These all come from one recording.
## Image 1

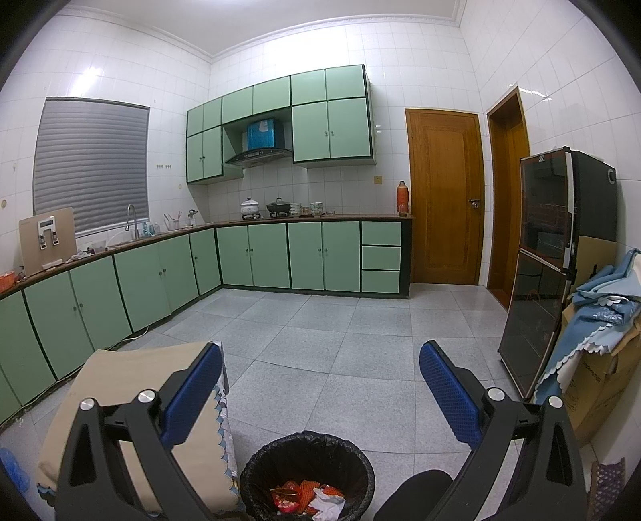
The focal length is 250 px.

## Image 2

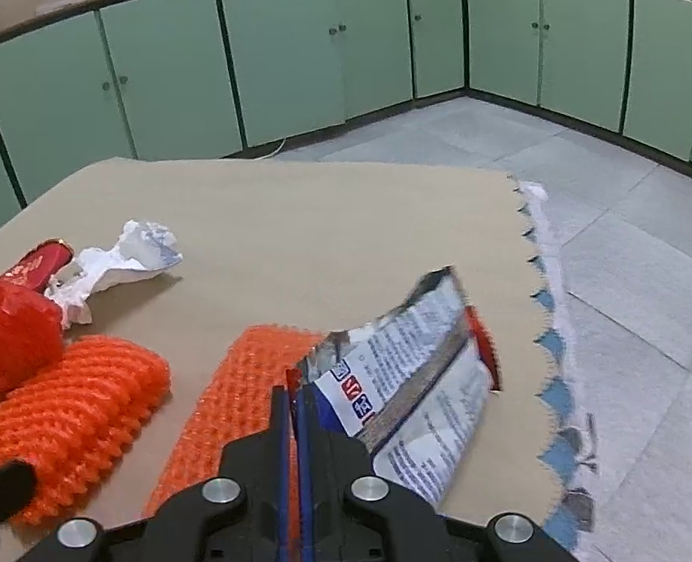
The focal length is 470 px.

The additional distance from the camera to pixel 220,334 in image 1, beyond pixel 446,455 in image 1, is 110 cm.
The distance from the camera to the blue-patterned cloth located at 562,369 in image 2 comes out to 23 cm.
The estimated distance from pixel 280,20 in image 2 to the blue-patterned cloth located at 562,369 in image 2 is 174 cm.
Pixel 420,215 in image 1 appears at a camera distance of 257 cm.
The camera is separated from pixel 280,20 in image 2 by 158 cm.
